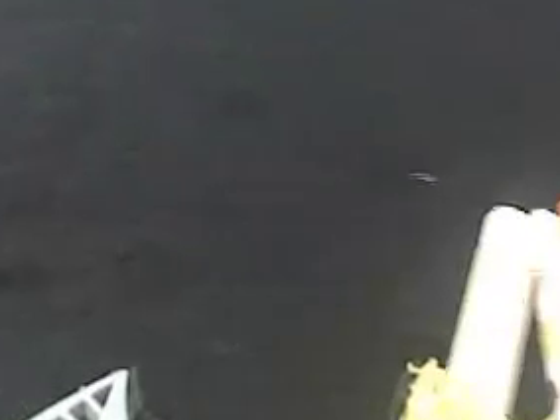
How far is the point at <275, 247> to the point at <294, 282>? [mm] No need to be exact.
13 mm

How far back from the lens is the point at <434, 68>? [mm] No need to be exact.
314 mm

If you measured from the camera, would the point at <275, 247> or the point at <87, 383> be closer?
the point at <87, 383>

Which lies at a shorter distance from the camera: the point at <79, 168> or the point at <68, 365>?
the point at <68, 365>

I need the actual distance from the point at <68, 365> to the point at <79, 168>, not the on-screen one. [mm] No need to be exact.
68 mm

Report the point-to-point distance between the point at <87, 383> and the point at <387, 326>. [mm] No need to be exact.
81 mm

